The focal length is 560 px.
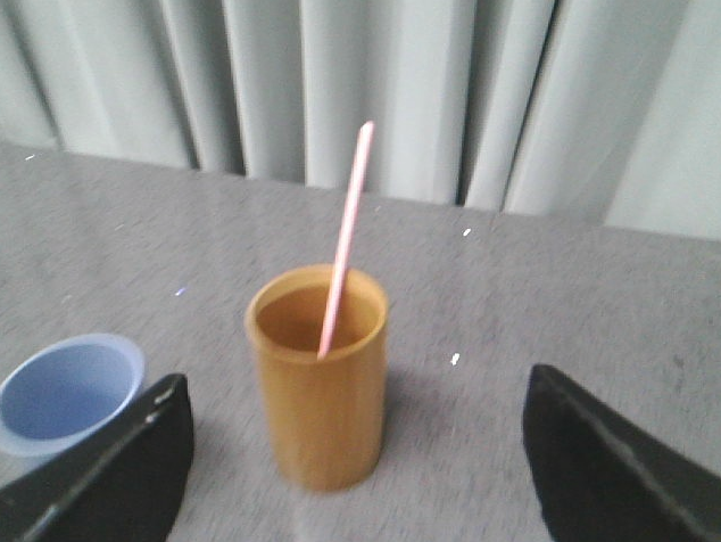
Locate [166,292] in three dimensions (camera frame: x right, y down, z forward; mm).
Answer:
(-187, 20, 541)

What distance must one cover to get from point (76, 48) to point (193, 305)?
0.376 metres

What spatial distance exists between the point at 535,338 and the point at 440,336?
0.265 feet

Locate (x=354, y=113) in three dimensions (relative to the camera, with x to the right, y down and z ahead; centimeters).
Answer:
(-0.7, -18.2, 64.3)

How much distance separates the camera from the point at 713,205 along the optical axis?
57.9cm

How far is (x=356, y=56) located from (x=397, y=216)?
0.180 meters

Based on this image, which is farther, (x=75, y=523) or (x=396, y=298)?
(x=396, y=298)

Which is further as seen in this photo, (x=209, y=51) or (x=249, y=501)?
(x=209, y=51)

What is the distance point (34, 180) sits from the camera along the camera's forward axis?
27.98 inches

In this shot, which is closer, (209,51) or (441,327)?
(441,327)

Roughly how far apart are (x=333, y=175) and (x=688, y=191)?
38.7cm

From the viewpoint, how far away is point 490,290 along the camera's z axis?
53.6 centimetres

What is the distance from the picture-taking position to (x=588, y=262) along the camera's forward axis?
22.30 inches

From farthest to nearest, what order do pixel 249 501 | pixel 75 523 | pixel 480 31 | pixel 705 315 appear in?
pixel 480 31, pixel 705 315, pixel 249 501, pixel 75 523

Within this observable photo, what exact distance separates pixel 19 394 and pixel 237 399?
6.03 inches

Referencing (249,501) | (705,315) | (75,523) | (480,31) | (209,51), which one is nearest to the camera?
(75,523)

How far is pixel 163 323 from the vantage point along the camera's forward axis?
0.507 meters

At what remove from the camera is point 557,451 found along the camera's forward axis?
100 millimetres

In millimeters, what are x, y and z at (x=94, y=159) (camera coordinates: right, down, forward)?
(-356, -149, 751)

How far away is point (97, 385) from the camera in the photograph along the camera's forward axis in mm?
358

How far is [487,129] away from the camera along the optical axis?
0.591m

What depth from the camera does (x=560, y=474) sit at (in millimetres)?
100

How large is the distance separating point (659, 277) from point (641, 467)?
533 mm
